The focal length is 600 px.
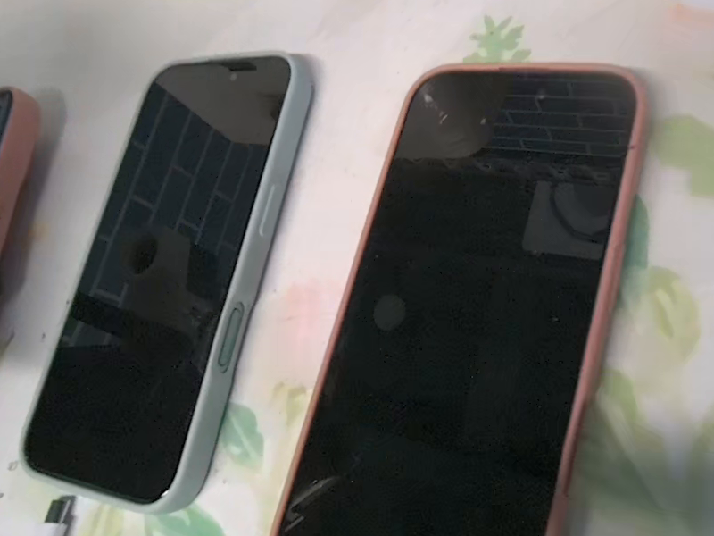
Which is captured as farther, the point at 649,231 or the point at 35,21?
the point at 35,21

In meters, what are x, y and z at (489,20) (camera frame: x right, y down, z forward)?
(0.046, -0.078, 0.202)

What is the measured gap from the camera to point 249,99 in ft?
0.745

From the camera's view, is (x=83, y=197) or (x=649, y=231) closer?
(x=649, y=231)

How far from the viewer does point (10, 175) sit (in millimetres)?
265

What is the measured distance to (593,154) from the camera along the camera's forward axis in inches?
6.19

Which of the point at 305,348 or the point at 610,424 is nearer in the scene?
the point at 610,424

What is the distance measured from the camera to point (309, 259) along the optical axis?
0.666ft

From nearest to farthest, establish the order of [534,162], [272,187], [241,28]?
[534,162] → [272,187] → [241,28]

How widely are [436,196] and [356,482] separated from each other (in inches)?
3.08

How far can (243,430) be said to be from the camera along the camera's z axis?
192mm

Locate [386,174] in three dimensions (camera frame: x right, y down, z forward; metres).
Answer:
(0.010, -0.026, 0.187)

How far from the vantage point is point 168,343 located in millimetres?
205

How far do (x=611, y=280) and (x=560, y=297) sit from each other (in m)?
0.013

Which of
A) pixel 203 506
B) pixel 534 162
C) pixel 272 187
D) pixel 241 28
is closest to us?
pixel 534 162

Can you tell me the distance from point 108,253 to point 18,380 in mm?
61

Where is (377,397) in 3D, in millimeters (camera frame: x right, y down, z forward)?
(7, 33, 164)

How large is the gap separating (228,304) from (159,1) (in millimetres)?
162

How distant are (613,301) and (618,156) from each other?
3.6 centimetres

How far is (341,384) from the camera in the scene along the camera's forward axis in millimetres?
170

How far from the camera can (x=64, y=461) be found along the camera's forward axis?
0.683 feet

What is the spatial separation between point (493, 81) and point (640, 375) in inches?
3.60

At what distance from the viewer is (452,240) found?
16.9cm
